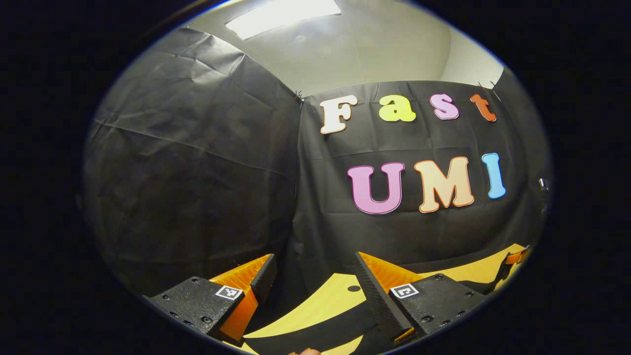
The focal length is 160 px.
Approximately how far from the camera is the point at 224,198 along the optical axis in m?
0.458

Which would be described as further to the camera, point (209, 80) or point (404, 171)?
point (404, 171)

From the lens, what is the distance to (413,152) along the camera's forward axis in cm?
68.7

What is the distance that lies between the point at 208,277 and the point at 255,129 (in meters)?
0.689

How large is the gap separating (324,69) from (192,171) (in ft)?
6.243

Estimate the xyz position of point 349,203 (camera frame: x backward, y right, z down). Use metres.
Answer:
(-0.827, 0.189, 0.148)

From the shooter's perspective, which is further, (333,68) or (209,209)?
(333,68)

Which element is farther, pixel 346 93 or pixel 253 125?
pixel 346 93

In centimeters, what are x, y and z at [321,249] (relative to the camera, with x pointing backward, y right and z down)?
(-86.8, 3.7, 48.9)

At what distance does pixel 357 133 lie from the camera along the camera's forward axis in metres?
0.872

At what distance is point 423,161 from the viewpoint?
65.0 centimetres

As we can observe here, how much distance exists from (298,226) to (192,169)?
70.8 cm

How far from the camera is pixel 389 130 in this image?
768 millimetres

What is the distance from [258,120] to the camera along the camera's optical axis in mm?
657

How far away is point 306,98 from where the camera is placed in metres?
1.132

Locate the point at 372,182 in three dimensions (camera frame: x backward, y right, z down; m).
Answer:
(-0.780, 0.301, 0.019)

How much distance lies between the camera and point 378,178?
0.767 meters

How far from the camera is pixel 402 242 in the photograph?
65.0cm

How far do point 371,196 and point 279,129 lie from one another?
25.88 inches

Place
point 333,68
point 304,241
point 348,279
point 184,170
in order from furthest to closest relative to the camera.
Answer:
point 333,68
point 304,241
point 348,279
point 184,170

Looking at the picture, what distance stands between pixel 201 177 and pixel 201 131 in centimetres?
16.6

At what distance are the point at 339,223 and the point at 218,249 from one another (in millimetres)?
637

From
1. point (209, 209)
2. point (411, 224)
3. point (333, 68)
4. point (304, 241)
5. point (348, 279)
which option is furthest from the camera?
point (333, 68)
